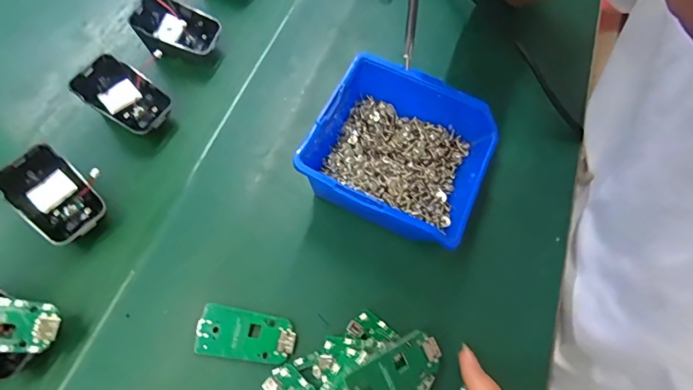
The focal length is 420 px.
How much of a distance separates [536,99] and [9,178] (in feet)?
1.41

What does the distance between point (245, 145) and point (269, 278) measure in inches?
4.67

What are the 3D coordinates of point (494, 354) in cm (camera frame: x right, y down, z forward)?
(9.9, 10.7, 27.9)

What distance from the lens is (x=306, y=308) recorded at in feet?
0.96

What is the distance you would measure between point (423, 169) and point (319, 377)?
0.545 feet

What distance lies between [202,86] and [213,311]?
205mm

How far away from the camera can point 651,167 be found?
0.797ft

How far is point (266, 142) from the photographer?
35.6cm

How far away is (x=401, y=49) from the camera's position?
40.2 centimetres

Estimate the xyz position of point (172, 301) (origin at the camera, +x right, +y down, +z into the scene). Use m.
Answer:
(-0.121, 0.074, 0.290)

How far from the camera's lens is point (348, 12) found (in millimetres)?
419

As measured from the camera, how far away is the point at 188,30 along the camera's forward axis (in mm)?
384

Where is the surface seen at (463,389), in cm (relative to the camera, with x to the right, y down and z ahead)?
(7.7, 12.8, 27.4)

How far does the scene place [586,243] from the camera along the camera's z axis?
0.32m

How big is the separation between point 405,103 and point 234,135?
14.6 cm

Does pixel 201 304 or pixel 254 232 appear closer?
pixel 201 304

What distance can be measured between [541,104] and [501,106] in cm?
3.8

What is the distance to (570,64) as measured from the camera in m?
0.41

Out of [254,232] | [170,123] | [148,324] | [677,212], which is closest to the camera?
[677,212]

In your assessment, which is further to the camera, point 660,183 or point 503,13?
point 503,13

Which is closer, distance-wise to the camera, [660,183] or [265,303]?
[660,183]

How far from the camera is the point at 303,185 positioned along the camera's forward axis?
1.096 feet

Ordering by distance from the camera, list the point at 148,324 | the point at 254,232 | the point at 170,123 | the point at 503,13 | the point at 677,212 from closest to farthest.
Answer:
the point at 677,212, the point at 148,324, the point at 254,232, the point at 170,123, the point at 503,13
